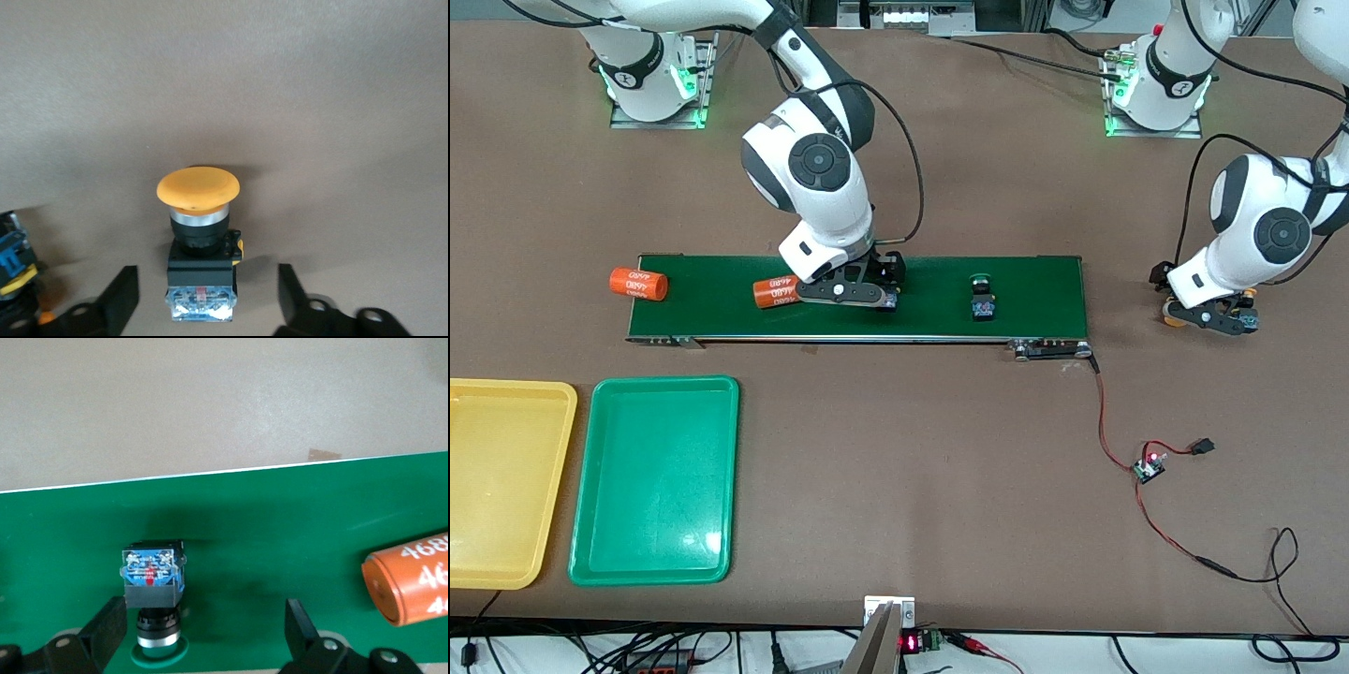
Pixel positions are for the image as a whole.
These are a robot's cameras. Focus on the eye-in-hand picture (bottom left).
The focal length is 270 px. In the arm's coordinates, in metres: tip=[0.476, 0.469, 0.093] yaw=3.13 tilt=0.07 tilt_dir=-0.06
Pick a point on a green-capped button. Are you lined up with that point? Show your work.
Green-capped button: pixel (155, 598)
Going straight down, the gripper lands at: (213, 585)
Offset right in the picture ≈ -0.033 m
Offset up in the picture ≈ 0.003 m
Picture right, in the arm's axes = (cos(yaw), sin(yaw)) = (cos(3.13), sin(3.13)) = (-1.000, 0.012)
Picture up, in the arm's axes = (-sin(yaw), cos(yaw)) = (-0.012, -1.000)
Move = offset right * picture right + offset up * picture up = -0.033 * (-1.000, 0.012) + 0.003 * (-0.012, -1.000) = (0.033, -0.003) m
Target = tip + move = (0.476, 0.469) + (0.033, -0.003) = (0.509, 0.466) m
Length of the move = sqrt(0.033^2 + (-0.003)^2) = 0.033 m
Lined up (within 0.02 m)? 0.033 >= 0.02, so no
